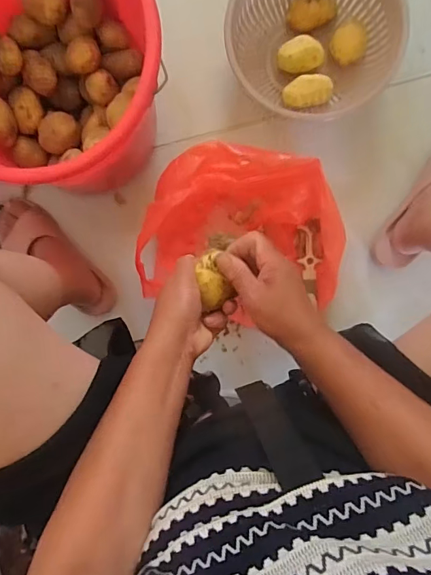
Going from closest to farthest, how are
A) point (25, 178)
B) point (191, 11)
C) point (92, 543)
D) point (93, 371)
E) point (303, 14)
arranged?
point (92, 543), point (93, 371), point (25, 178), point (303, 14), point (191, 11)

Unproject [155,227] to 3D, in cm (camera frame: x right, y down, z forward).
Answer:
(-9.0, -8.8, 64.3)

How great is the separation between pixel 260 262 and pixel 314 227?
0.332m

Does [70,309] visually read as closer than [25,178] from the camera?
No

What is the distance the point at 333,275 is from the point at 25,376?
0.508 m

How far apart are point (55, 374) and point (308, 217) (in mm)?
474

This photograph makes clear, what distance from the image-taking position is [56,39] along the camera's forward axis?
24.94 inches

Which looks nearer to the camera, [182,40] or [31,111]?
[31,111]

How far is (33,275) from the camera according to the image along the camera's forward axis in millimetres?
437

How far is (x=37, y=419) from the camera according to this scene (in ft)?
1.102

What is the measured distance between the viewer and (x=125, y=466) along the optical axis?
0.342 metres

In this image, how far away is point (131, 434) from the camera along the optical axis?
1.173ft

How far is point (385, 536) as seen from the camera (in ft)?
0.879

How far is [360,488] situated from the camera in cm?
29.2

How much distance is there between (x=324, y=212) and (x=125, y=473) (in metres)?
0.490

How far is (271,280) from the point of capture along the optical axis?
0.411 m

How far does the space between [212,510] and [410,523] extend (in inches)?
5.17

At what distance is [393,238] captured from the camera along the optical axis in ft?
2.366

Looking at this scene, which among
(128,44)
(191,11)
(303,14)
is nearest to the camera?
(128,44)

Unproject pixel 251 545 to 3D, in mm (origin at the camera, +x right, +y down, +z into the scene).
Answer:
(23, 166, 269)

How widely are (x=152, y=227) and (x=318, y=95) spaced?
342 millimetres

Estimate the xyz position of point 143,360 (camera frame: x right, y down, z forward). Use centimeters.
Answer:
(-6.7, 6.8, 39.4)

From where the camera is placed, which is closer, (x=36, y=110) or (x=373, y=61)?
(x=36, y=110)
